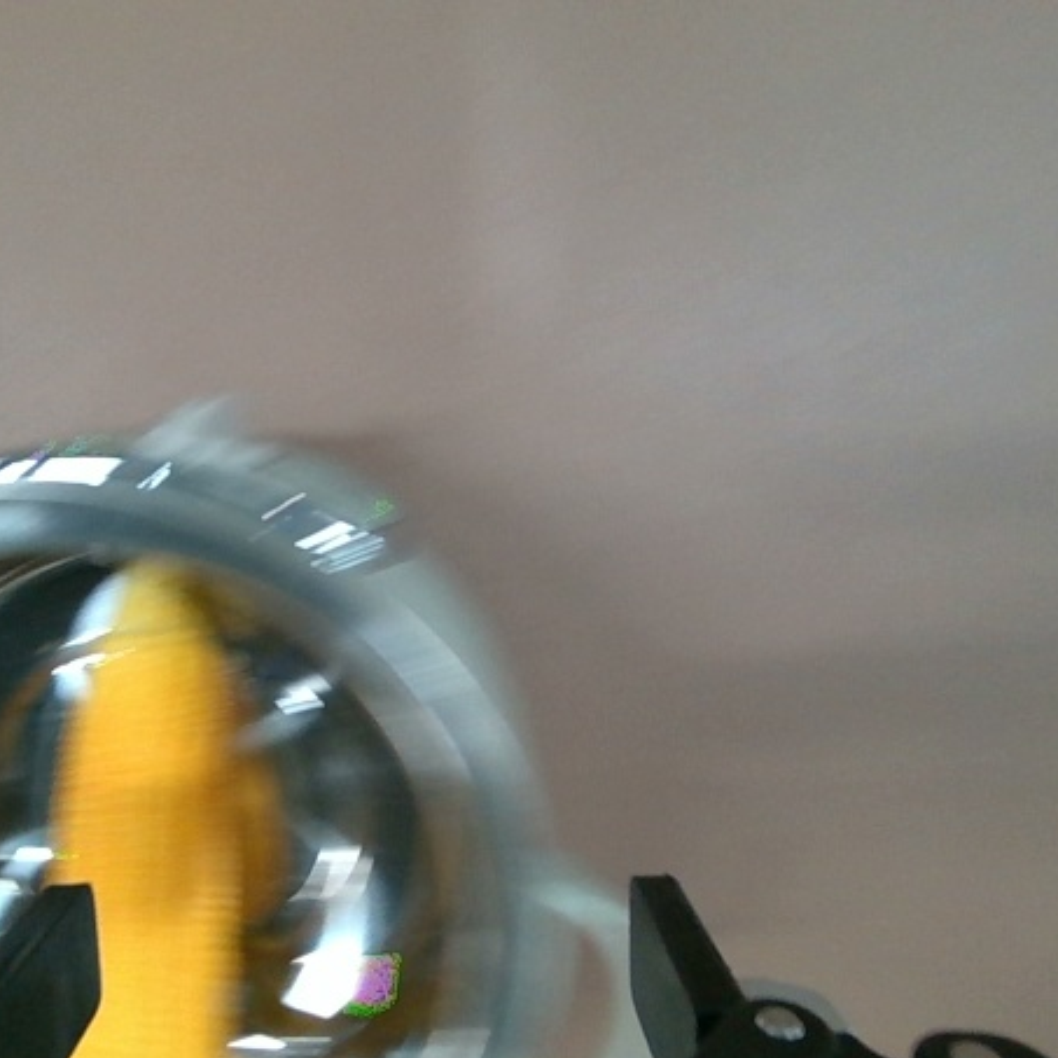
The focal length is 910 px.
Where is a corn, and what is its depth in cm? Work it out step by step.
Location: (143, 806)
Edge pixels: (58, 839), (247, 845)
Apparent size = √((247 - 58)² + (845 - 839)²) = 189 px
Actual size ≈ 5.5 cm
Depth = focal length × actual size / apparent size = 910 × 5.5 / 189 = 26.5 cm
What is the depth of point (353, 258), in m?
0.331
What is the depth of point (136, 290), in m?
0.334
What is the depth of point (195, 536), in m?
0.240
